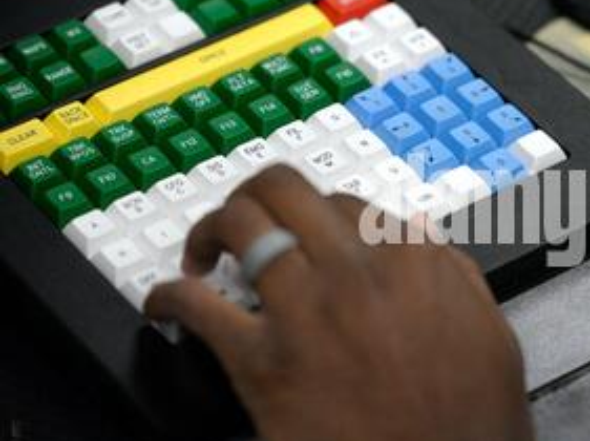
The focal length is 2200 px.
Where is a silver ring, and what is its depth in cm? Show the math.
Pixel: (265, 253)
Edge pixels: (244, 274), (288, 232)
Size in pixels = √((288 − 244)² + (274 − 232)²) = 61 px
Real size ≈ 2.5 cm
Depth = focal length × real size ÷ size in pixels = 2200 × 2.5 ÷ 61 = 90.2 cm
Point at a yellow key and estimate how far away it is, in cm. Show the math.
Pixel: (208, 64)
Edge pixels: (93, 112), (324, 15)
Size in pixels = √((324 − 93)² + (112 − 15)²) = 251 px
Real size ≈ 11.6 cm
Depth = focal length × real size ÷ size in pixels = 2200 × 11.6 ÷ 251 = 101.7 cm
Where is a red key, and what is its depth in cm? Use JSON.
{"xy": [351, 3], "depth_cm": 105.4}
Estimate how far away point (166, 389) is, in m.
0.910
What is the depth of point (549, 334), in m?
0.979
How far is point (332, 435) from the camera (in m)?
0.883
